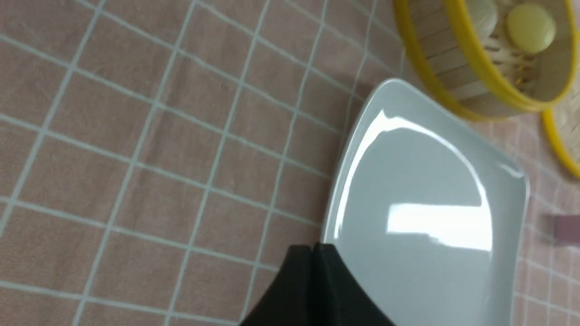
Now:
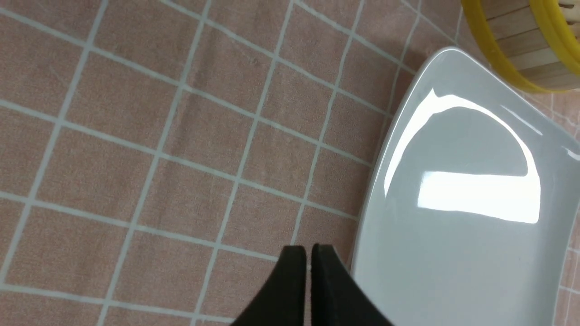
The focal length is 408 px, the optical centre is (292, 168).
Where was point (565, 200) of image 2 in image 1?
[514, 218]
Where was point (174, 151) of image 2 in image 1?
[148, 160]
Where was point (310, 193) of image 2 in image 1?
[276, 201]
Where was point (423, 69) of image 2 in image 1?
[371, 96]
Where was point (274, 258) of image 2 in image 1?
[245, 260]
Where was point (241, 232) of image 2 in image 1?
[211, 237]
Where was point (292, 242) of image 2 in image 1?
[260, 245]
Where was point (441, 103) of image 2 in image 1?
[389, 123]
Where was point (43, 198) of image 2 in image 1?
[25, 199]
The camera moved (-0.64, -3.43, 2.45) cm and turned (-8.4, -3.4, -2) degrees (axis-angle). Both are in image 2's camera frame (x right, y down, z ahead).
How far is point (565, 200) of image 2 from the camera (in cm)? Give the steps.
Same point in image 1: (514, 218)
Lens distortion: small
Corrected for the turn = (514, 218) rotated by (8.4, 3.4, 2) degrees = (543, 167)
Shift in y = 167 − 200 = -33 px
Pixels from centre = 167 − 168 = -1 px
Depth = (focal length × move down − pixels from centre × move ahead) ÷ shift = (408 × (-3.43) − (-1) × 2.45) ÷ (-33) = (-1399.44 − (-2.45)) ÷ (-33) = -1396.99 ÷ (-33) = 42.3 cm
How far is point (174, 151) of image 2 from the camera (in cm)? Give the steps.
Same point in image 1: (148, 160)
Lens distortion: small
Corrected for the turn = (148, 160) rotated by (8.4, 3.4, 2) degrees = (174, 96)
Shift in y = 96 − 151 = -55 px
Pixels from centre = 96 − 168 = -72 px
Depth = (focal length × move down − pixels from centre × move ahead) ÷ shift = (408 × (-3.43) − (-72) × 2.45) ÷ (-55) = (-1399.44 − (-176.4)) ÷ (-55) = -1223.04 ÷ (-55) = 22.2 cm
